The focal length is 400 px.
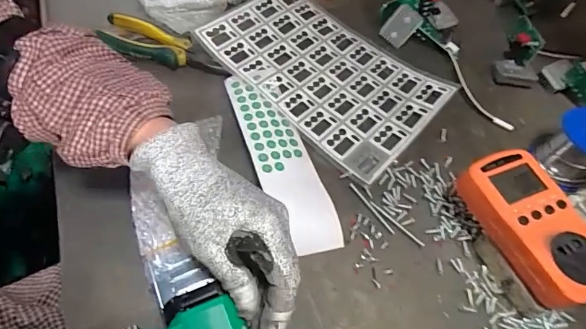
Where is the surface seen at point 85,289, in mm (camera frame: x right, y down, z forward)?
(-175, 105, 330)

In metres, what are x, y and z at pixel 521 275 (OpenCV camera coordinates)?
(0.182, 0.089, 0.340)

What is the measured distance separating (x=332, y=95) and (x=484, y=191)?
19.0 centimetres

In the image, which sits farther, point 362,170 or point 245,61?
point 245,61

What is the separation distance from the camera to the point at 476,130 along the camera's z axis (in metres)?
0.468

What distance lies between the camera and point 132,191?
0.355 meters

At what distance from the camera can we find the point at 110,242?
349 mm

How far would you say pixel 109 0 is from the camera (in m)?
0.508

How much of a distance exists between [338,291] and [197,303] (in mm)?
129

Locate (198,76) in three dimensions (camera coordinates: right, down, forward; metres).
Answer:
(-0.111, -0.103, 0.463)

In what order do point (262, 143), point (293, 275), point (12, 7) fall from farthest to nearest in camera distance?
point (262, 143)
point (12, 7)
point (293, 275)

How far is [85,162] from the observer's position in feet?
0.989

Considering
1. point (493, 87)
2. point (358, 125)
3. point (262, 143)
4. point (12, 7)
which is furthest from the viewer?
point (493, 87)

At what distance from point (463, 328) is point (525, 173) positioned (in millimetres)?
144

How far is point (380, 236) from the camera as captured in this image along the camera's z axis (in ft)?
1.266

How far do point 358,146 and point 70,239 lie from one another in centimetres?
29.6

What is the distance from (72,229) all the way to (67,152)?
0.109 metres

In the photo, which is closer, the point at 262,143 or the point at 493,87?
the point at 262,143

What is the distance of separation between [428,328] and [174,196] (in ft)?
0.788

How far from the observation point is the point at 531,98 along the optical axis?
0.508 metres

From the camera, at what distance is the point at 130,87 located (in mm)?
292

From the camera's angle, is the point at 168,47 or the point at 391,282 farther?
the point at 168,47

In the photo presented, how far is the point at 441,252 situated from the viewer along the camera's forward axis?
0.388 meters
